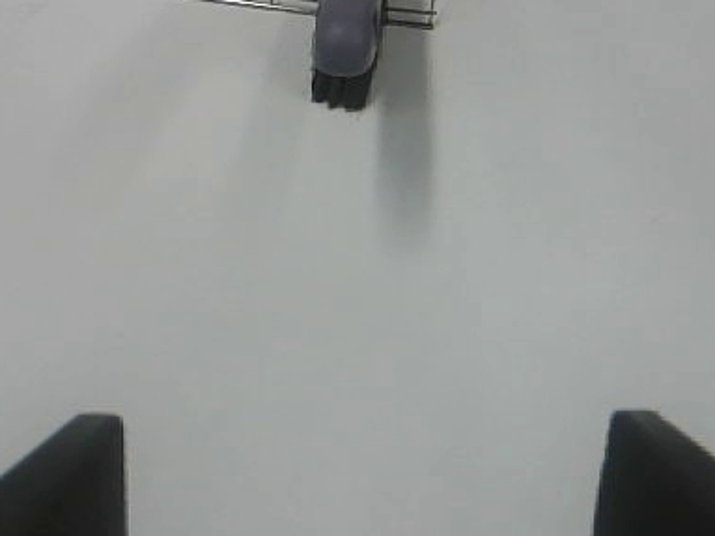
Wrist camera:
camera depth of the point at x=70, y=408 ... 42cm
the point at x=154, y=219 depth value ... 50cm
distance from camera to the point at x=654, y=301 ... 49cm
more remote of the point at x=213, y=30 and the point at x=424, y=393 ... The point at x=213, y=30
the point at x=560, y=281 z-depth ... 49cm
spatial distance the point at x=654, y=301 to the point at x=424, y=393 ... 14cm
